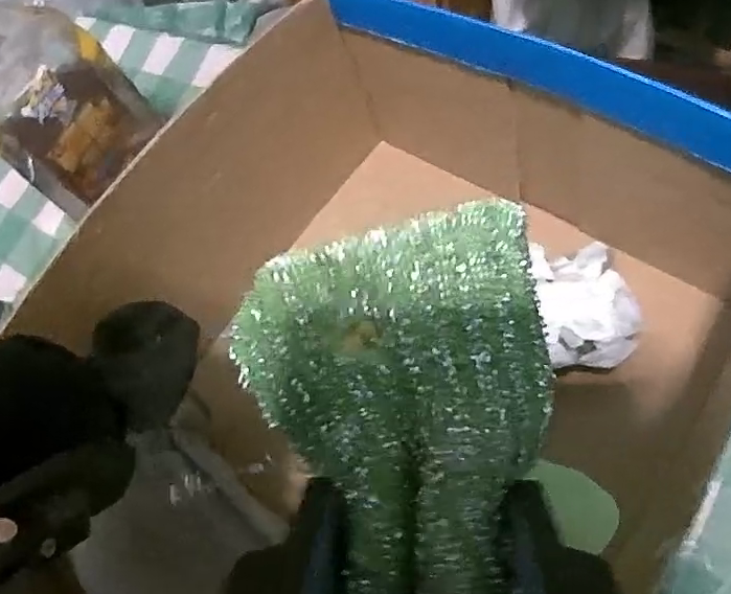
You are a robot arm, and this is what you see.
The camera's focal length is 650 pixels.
camera to point 210,234 distance pls
Use cm. Tell me briefly. -> It's roughly 29.0 centimeters from the lens.
What's the distance from my viewpoint to point 390,184 in cm? Tell me briefly. -> About 34.2 centimeters.
Please determine how far apart point 727,247 and point 518,538 are. Use cm. Tell me briefly. -> Approximately 18.3 centimeters.
How far back is point 484,110 relative to point 518,538, as seen by the camera in cm? Tell me briefly. -> Point 484,110 is farther by 16.8 centimeters.
Estimate depth: point 462,389. Use cm. Tell me briefly. -> Close to 11.8 centimeters.
What is the true 3D distance from point 210,234 to point 121,41 in cm? Tell me briefly. -> roughly 27.3 centimeters
Estimate how far from the lens point 121,41 is. Use cm. Tell me briefly. -> 45.9 centimeters, roughly.
